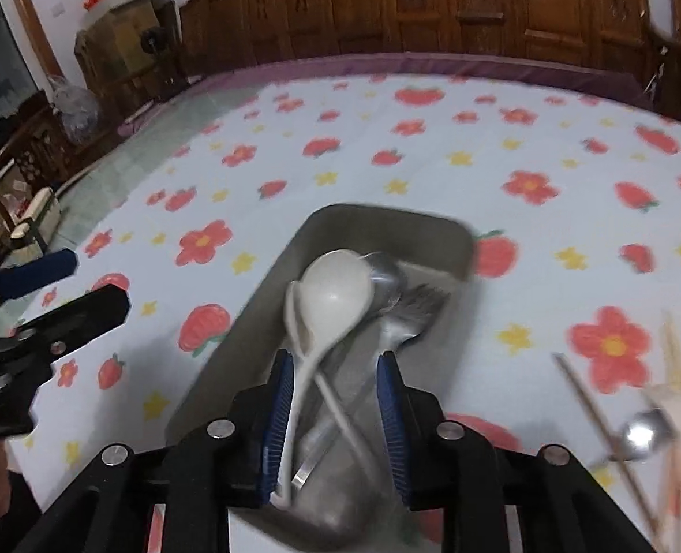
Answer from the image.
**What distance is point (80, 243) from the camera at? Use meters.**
0.446 m

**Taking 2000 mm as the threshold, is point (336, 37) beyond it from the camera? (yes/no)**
no

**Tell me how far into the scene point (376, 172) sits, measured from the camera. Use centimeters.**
37.0 cm

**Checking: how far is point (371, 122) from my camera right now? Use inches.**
18.0 in

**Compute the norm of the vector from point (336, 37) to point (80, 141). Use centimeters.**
132.0 cm

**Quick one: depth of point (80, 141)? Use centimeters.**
132.9 cm

